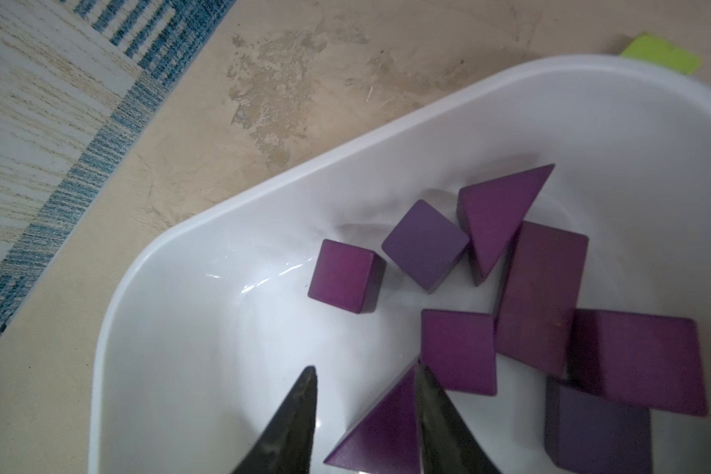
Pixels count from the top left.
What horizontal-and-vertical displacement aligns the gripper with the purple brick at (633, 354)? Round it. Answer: Right 10 cm, up 1 cm
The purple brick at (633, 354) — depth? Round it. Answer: 10 cm
